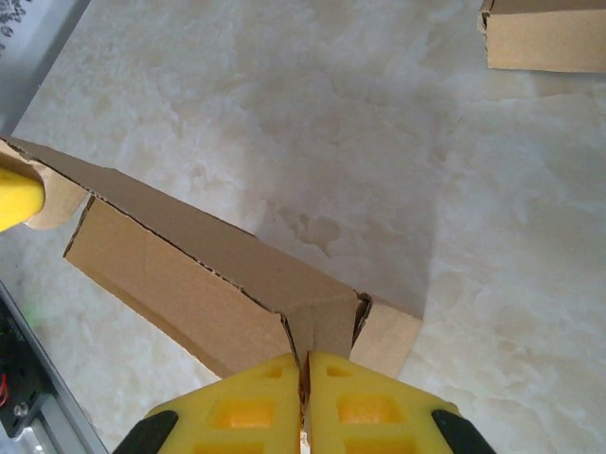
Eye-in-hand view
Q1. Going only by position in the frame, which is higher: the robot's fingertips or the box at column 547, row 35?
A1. The box at column 547, row 35 is higher in the frame.

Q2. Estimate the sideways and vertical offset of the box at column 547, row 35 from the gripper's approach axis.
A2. It's 15.0 cm right and 8.2 cm up in the gripper's frame.

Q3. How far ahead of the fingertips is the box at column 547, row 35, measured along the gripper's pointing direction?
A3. Around 18.6 cm to go.

